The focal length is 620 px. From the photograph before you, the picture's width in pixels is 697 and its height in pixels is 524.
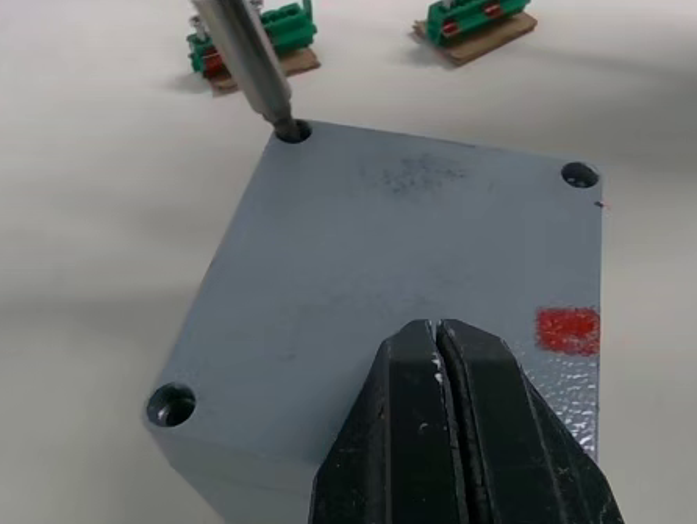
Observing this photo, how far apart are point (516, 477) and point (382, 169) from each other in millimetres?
82

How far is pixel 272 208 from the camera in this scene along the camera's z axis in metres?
0.12

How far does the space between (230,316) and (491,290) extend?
48 millimetres

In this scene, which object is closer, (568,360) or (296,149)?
(568,360)

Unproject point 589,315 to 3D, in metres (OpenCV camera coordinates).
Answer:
(0.044, 0.010, 0.109)

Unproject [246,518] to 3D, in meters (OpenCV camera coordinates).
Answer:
(-0.022, 0.054, 0.127)

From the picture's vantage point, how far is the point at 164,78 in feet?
0.77

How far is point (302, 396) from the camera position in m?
0.10

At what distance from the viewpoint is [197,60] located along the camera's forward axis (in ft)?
0.73

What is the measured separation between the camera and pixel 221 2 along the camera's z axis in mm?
115

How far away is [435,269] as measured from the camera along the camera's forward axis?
11.5 centimetres

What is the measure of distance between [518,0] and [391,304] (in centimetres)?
18.7

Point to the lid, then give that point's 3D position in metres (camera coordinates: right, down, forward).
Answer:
(397, 263), at (0.009, 0.000, 0.116)

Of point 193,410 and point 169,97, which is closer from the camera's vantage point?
point 193,410

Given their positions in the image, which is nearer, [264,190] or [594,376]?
[594,376]

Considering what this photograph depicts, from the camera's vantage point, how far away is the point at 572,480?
0.206ft

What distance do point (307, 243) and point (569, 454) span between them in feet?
0.22

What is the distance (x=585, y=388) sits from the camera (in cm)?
10.0
